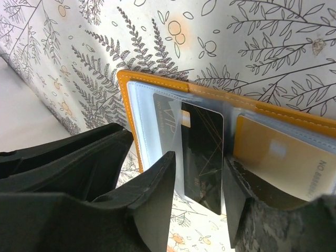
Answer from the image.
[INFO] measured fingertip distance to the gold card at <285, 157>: 56 mm
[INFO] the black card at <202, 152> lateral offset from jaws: right: 2 mm
